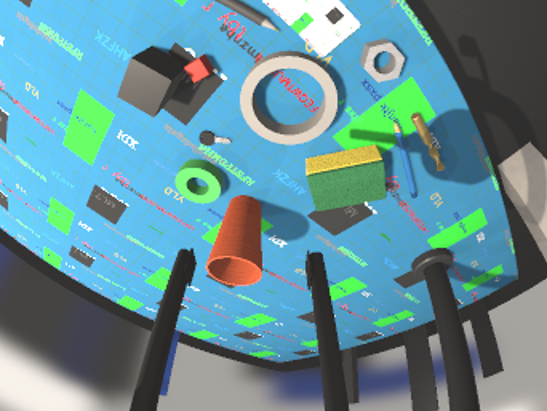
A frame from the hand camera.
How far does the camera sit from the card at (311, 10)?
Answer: 21.4 cm.
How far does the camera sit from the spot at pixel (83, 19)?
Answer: 21.2 cm.
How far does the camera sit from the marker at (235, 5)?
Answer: 20.6 cm.
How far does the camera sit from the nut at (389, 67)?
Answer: 24.0 cm.
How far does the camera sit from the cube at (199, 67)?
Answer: 24.5 cm.
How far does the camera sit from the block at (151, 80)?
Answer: 22.7 cm.
